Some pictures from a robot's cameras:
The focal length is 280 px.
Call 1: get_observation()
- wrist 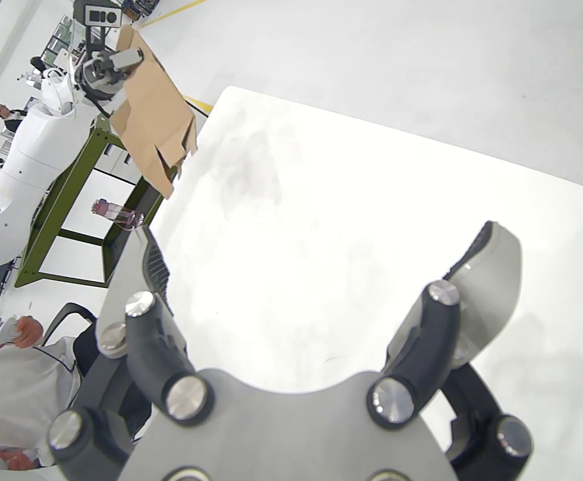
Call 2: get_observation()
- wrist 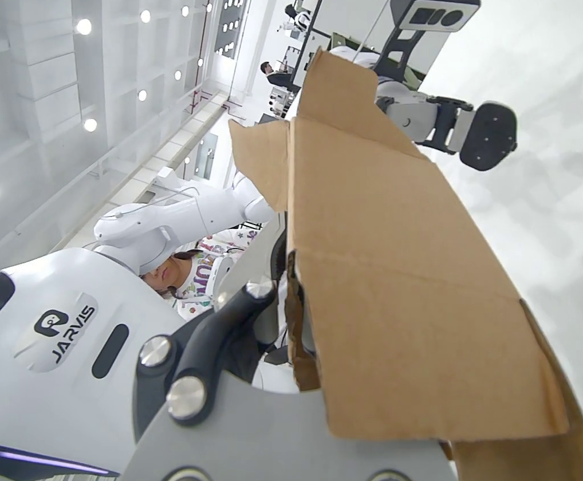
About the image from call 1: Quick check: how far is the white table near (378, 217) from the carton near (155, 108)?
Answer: 36.0 centimeters
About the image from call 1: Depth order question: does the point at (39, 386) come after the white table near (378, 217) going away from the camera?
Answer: yes
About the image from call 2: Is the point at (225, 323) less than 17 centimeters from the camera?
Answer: yes
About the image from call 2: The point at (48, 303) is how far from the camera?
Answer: 34.8 centimeters
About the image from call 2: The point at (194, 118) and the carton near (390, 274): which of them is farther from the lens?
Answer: the point at (194, 118)
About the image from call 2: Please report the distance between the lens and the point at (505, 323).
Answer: 7.0 centimeters
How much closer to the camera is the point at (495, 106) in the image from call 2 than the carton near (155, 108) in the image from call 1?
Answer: 18.6 centimeters
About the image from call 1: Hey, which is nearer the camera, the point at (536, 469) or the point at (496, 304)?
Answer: the point at (496, 304)
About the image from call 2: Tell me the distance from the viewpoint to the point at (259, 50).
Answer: 553.3 centimeters
